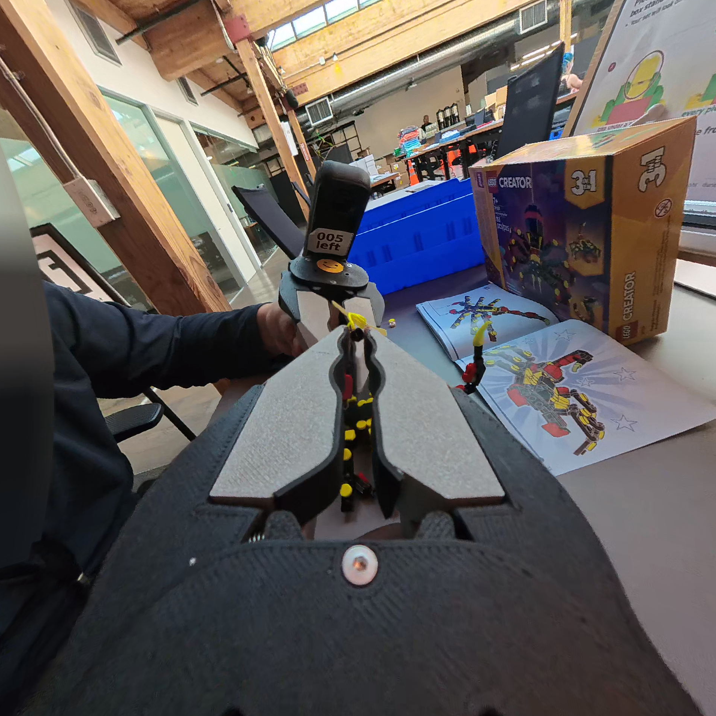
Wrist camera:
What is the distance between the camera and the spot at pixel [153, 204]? Around 98.4 cm.
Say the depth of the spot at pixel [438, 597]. Around 4.6 cm.
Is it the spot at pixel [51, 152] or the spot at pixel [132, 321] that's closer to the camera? The spot at pixel [132, 321].
